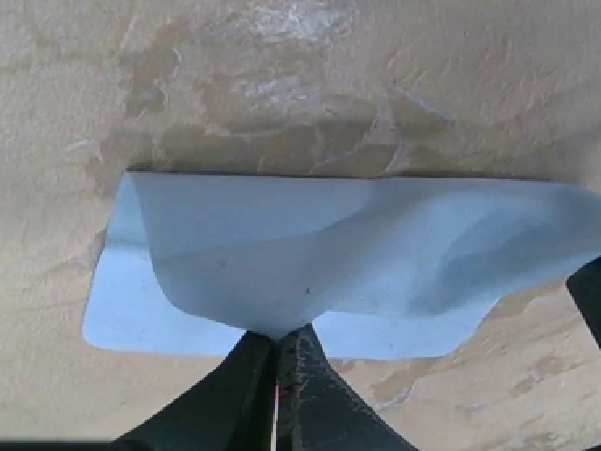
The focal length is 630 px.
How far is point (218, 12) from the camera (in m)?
0.124
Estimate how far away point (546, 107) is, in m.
0.166
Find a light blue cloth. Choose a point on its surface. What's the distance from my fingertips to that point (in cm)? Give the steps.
Where the fingertips would meet: at (281, 328), depth ≈ 14.8 cm
Light blue cloth: at (357, 256), depth ≈ 15.0 cm
Ahead = object depth − fingertip depth = 15.0 − 14.8 = 0.2 cm
Right of the fingertips ≈ 1.8 cm
Down from the fingertips ≈ -1.7 cm
Total distance = √(ahead² + right² + down²) = √(0.2² + 1.8² + (-1.7)²) = 2.5 cm
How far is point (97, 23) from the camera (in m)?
0.119
